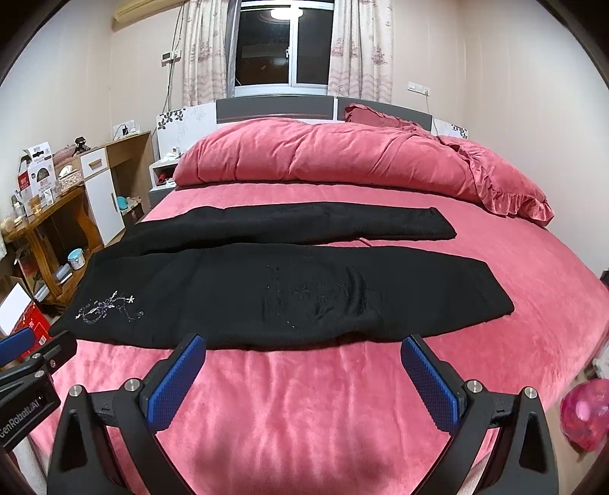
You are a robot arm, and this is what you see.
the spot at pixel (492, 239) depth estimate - 19.0in
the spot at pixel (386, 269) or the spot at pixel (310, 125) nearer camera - the spot at pixel (386, 269)
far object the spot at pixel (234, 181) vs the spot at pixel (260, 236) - the spot at pixel (234, 181)
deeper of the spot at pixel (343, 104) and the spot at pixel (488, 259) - the spot at pixel (343, 104)
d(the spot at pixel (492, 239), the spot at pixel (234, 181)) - 32.5in
